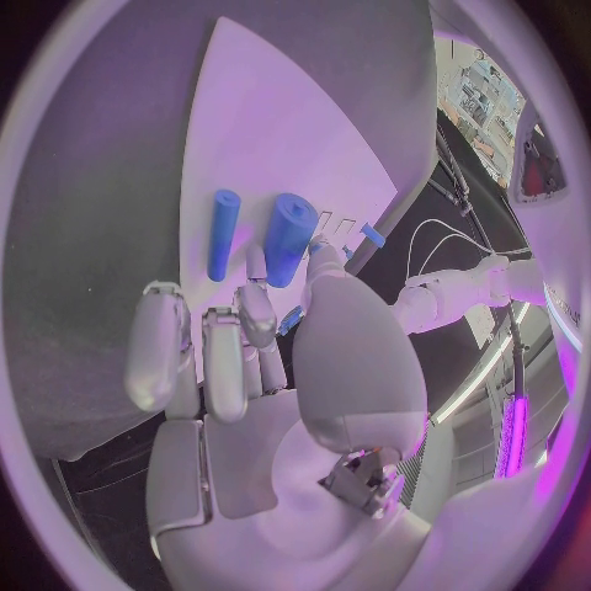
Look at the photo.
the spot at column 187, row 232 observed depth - 3.3 inches.
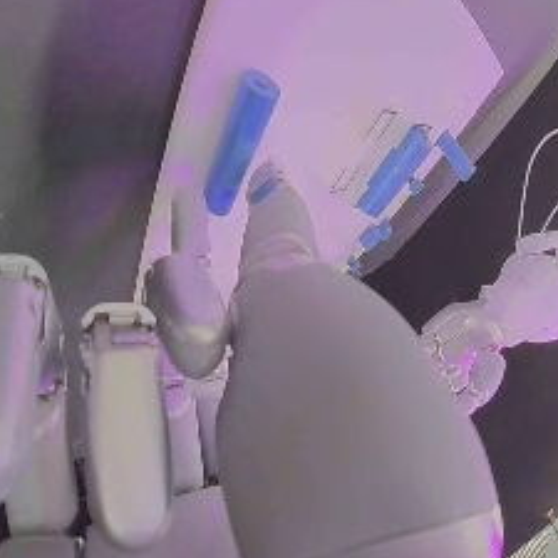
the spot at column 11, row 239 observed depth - 3.5 inches.
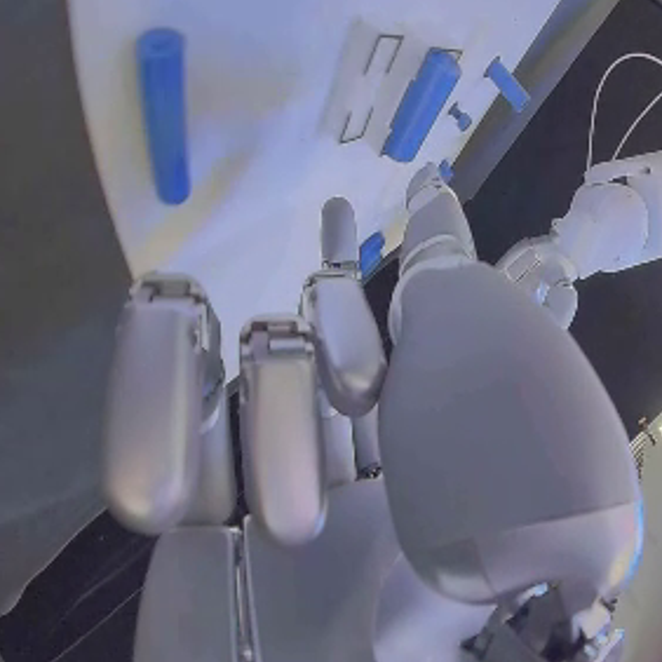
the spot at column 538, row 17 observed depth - 7.7 inches.
